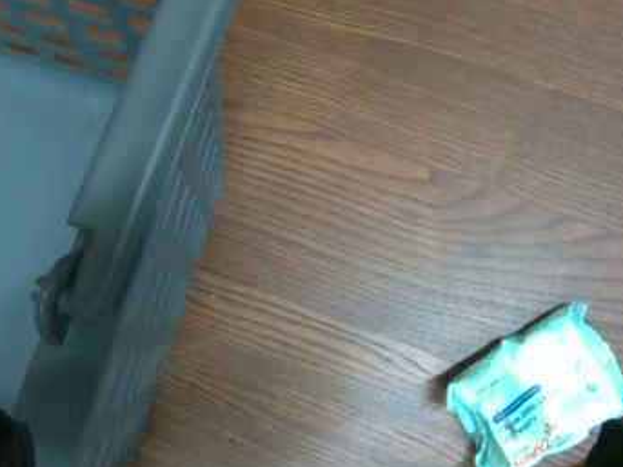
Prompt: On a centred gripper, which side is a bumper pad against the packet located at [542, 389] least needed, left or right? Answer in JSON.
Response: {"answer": "left"}

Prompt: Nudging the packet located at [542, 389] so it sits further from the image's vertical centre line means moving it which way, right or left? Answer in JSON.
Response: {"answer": "right"}

